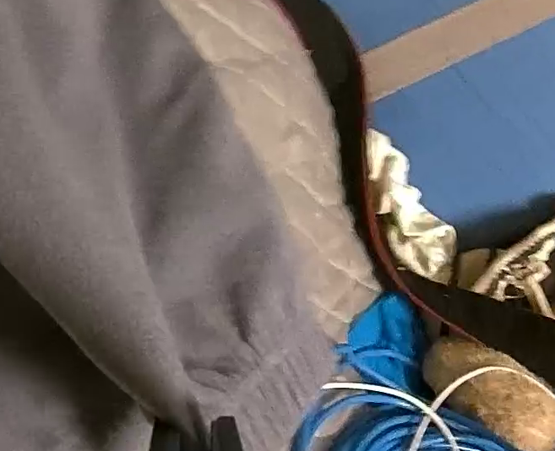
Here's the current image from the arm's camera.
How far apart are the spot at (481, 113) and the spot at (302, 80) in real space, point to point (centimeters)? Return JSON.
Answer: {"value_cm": 17}
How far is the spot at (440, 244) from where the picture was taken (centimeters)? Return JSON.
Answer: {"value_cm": 54}
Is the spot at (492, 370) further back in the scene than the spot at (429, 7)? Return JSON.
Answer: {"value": false}
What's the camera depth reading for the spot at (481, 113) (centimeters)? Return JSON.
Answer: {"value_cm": 54}
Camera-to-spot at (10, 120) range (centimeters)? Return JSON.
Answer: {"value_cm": 18}
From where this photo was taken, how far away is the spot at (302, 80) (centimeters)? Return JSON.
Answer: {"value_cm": 49}
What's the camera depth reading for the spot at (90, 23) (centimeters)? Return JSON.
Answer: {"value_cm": 23}
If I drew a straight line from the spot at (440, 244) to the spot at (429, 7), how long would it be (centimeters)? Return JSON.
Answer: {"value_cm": 21}
